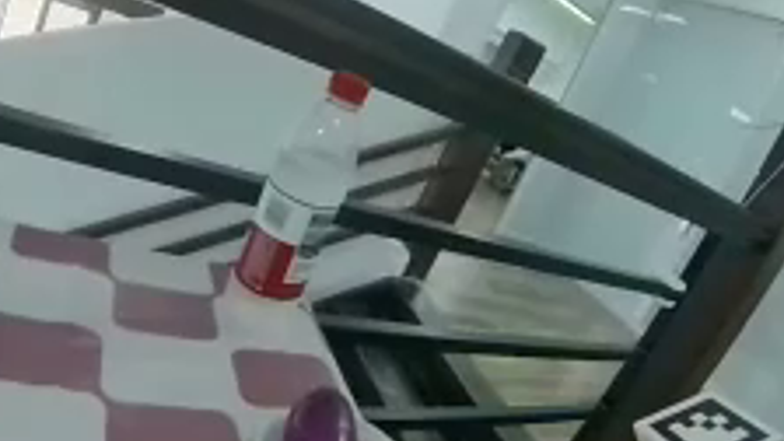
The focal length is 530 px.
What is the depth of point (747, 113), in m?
3.45
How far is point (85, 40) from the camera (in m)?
1.63
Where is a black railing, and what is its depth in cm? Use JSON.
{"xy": [729, 267], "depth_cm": 132.1}
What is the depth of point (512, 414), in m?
1.12
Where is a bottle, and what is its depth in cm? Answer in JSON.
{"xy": [309, 180], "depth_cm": 42.1}
